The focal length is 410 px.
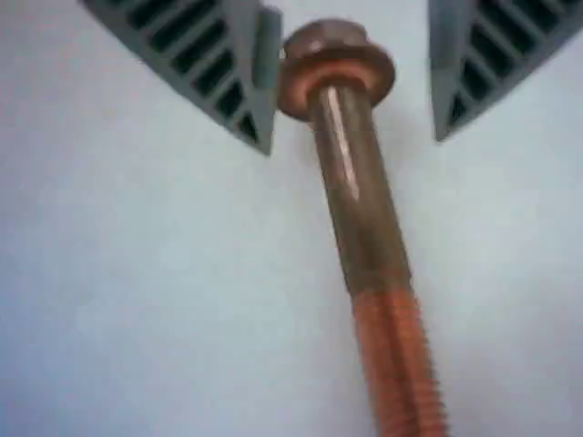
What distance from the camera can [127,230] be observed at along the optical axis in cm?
14.7

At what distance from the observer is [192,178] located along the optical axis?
13.6 centimetres

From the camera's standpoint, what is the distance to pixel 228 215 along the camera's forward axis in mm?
144

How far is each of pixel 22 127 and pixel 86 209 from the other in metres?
0.032

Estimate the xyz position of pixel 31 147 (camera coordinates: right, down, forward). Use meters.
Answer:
(-0.082, -0.023, 0.130)

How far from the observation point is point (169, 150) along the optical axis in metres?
0.131

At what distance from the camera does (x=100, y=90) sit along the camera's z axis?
12.1cm

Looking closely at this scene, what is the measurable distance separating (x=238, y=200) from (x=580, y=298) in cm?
14.1

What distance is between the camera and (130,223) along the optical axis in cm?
14.5

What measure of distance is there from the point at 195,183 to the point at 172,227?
20 mm

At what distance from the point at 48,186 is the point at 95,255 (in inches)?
1.17

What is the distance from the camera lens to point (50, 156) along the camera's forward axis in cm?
13.2

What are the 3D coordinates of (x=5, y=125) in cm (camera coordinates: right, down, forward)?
(-8.8, -2.9, 12.6)

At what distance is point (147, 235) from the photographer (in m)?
0.148
